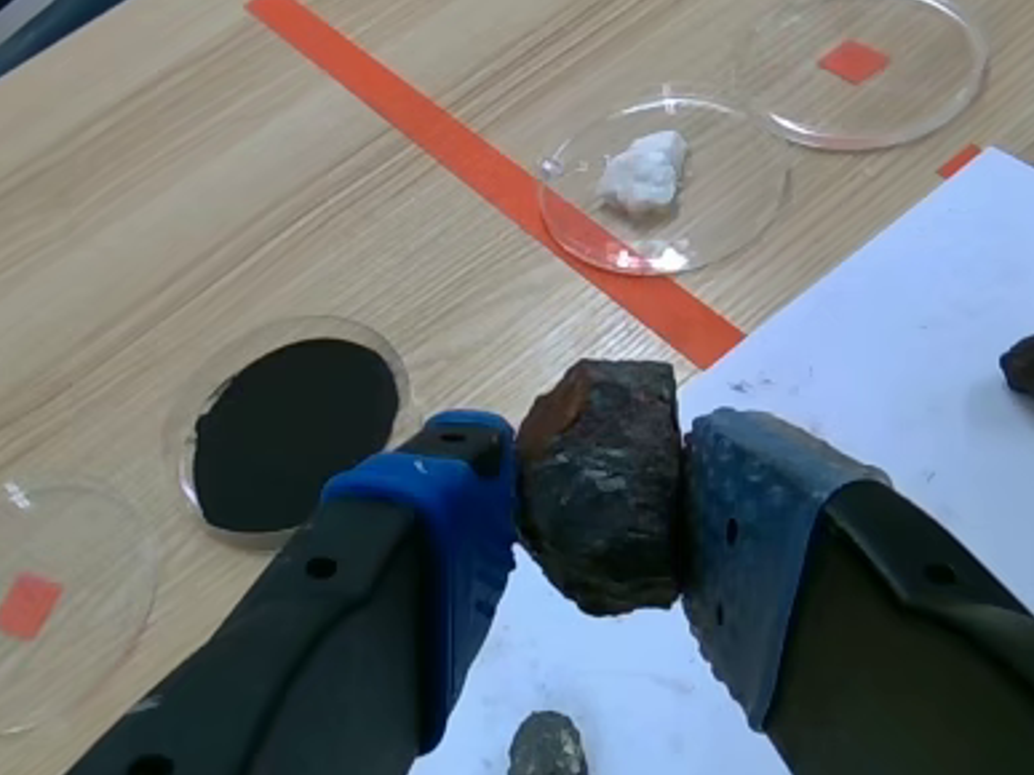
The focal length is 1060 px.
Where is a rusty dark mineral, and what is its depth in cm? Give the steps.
Pixel: (607, 469)
Opposite edges: (519, 487), (679, 487)
Size in the image = 679 − 519 = 160 px
Real size ≈ 2.2 cm
Distance = focal length × real size / size in the image = 1060 × 2.2 / 160 = 14.6 cm
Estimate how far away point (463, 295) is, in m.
0.38
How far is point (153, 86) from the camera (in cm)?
48.6
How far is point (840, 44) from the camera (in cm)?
40.7
